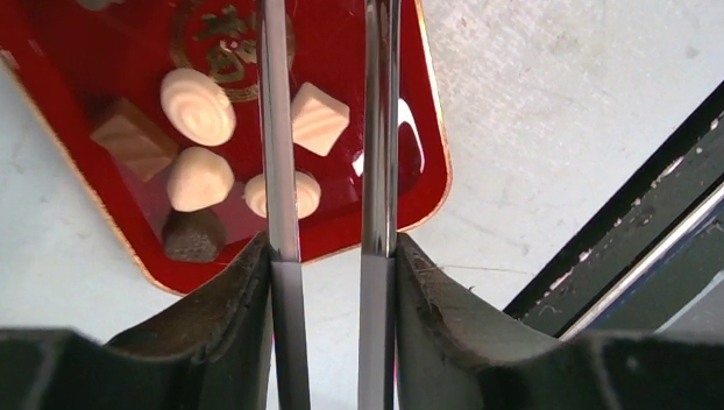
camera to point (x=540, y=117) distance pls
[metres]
It's about 0.280 metres away.
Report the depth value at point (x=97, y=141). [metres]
It's 0.216 metres away.
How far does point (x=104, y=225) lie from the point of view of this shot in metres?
Depth: 0.259 metres.
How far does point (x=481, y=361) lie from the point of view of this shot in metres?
Estimated at 0.057 metres.
